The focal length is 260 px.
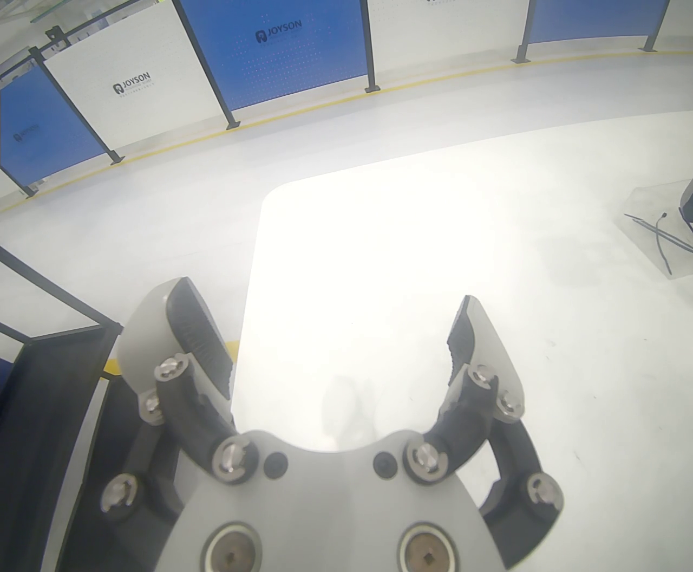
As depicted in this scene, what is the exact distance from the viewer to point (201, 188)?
1.977m

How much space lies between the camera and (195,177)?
6.888ft

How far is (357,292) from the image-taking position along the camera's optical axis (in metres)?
0.298

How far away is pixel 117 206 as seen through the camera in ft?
6.919

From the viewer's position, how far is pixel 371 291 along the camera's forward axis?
11.57 inches

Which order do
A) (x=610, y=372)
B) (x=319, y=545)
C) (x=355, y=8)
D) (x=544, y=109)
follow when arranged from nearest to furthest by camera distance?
(x=319, y=545) < (x=610, y=372) < (x=544, y=109) < (x=355, y=8)

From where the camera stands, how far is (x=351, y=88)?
250.1cm

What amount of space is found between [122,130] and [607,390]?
12.615 ft

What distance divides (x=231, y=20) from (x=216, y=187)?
4.750 feet

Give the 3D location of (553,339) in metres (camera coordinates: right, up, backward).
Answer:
(0.195, -0.047, -0.225)

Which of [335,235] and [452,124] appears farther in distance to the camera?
[452,124]

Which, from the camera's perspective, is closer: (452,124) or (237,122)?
(452,124)

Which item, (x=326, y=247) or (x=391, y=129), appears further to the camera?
(x=391, y=129)

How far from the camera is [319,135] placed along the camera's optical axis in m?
2.113

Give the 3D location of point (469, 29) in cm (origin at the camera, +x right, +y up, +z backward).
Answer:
(120.6, 231.6, -214.6)

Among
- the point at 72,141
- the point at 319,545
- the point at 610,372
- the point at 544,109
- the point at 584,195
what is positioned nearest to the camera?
the point at 319,545

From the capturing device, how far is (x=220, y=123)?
2642mm

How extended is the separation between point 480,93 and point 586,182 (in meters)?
2.381

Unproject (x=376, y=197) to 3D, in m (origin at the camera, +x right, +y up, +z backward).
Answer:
(0.061, 0.134, -0.390)

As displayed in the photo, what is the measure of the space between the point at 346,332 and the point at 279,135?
248.1 cm

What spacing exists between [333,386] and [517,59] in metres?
3.560

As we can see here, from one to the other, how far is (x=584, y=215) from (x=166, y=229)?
6.841ft

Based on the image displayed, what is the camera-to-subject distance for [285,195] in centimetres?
44.7
